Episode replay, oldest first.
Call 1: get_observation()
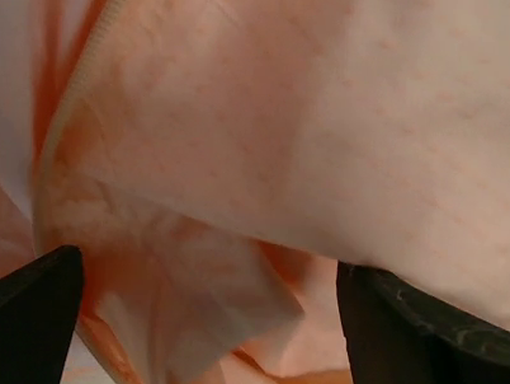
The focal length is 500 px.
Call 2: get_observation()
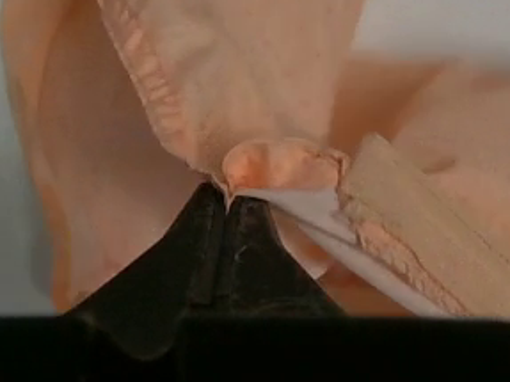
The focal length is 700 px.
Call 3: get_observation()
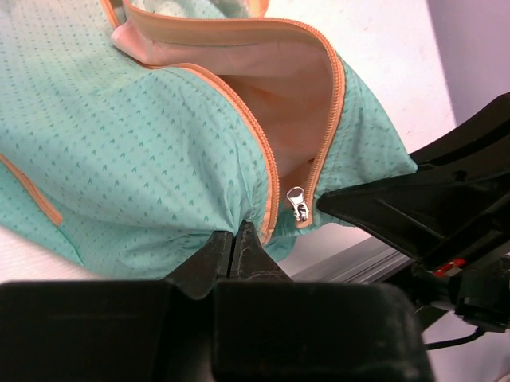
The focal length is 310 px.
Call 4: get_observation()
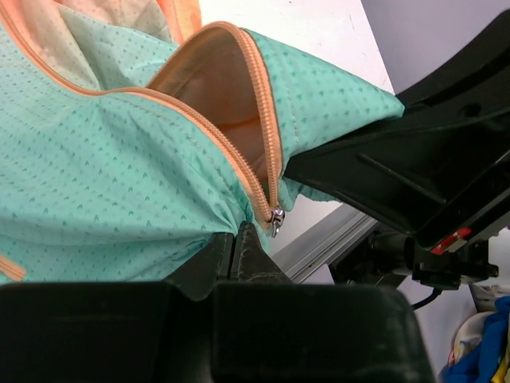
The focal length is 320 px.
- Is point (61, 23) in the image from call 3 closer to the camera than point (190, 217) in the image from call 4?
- nope
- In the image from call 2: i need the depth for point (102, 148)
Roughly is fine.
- ~13 inches
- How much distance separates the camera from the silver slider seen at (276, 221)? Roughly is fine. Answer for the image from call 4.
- ~6 inches
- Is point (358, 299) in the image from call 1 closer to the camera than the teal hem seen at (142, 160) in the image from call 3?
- yep
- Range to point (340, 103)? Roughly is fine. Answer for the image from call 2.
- ~13 inches
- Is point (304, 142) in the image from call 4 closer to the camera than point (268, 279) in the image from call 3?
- nope
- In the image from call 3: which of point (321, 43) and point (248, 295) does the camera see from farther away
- point (321, 43)
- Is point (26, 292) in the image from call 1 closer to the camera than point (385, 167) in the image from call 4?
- yep
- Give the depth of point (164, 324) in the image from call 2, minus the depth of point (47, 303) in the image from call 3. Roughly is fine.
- 2 inches
